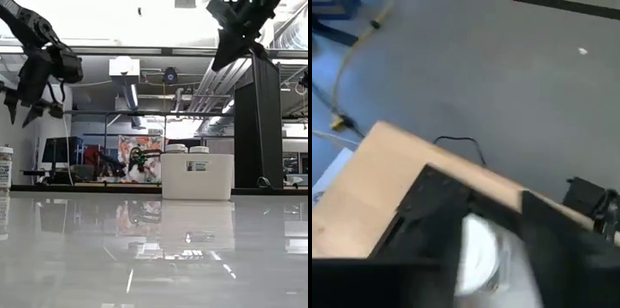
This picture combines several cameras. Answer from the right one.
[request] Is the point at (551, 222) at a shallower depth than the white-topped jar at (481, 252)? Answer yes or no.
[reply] Yes
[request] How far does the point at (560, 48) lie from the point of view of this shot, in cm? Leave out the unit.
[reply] 146
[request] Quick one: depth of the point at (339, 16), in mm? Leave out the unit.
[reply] 2157
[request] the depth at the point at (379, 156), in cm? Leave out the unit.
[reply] 34
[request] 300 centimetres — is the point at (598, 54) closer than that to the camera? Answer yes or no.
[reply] Yes
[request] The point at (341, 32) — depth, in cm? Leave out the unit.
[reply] 206
